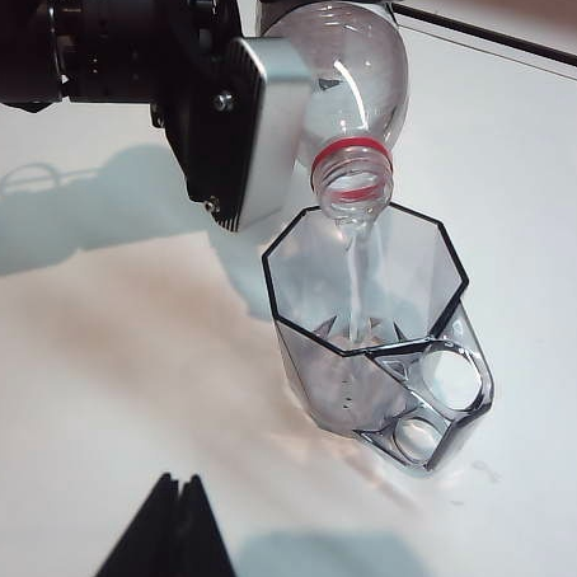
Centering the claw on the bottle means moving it 47 millimeters right and 42 millimeters up.
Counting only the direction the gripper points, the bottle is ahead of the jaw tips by 168 millimeters.
